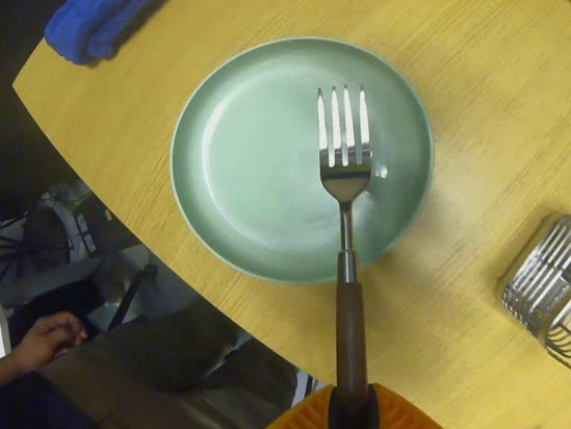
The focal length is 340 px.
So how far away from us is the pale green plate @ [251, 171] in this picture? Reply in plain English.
Close to 27.5 cm.
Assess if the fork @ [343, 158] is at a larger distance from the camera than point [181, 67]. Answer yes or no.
No
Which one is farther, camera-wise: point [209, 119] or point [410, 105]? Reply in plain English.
Farther: point [209, 119]
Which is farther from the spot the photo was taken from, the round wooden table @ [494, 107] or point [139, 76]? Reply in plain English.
Point [139, 76] is farther.
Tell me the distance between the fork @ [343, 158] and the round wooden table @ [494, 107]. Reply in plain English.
14.8 cm or so.
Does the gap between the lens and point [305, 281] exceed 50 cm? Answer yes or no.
No
